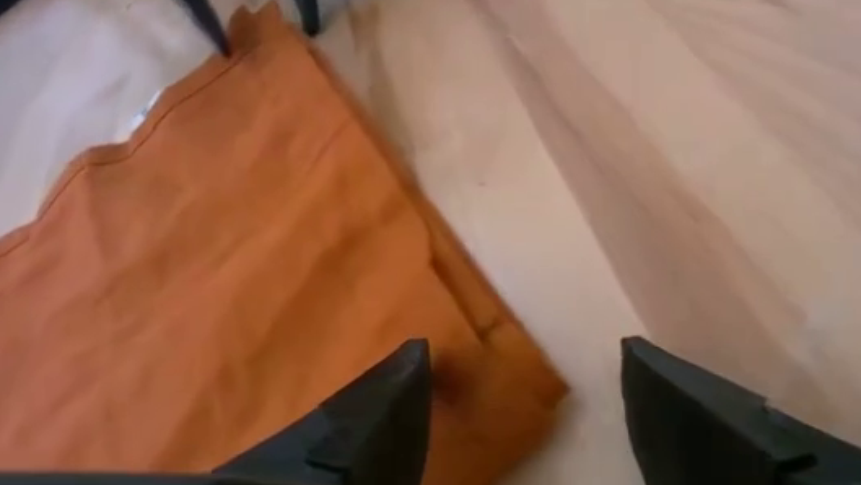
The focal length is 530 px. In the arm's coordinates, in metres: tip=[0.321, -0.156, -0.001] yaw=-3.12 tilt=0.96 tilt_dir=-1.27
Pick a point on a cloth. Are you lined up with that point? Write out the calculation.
Cloth: pixel (235, 257)
Going straight down, the gripper lands at: (538, 387)
Gap right in the picture ~ -0.100 m
Gap up in the picture ~ 0.057 m
Picture right, in the arm's axes = (cos(yaw), sin(yaw)) = (cos(-3.12), sin(-3.12)) = (-1.000, -0.022)
Picture up, in the arm's axes = (-sin(yaw), cos(yaw)) = (0.022, -1.000)
Move = gap right * picture right + gap up * picture up = -0.100 * (-1.000, -0.022) + 0.057 * (0.022, -1.000) = (0.101, -0.055) m
New position = tip + move = (0.321, -0.156) + (0.101, -0.055) = (0.422, -0.211) m
Length of the move = sqrt(0.101**2 + (-0.055)**2) = 0.115 m
Lined up (within 0.02 m)? 0.115 >= 0.02, so no
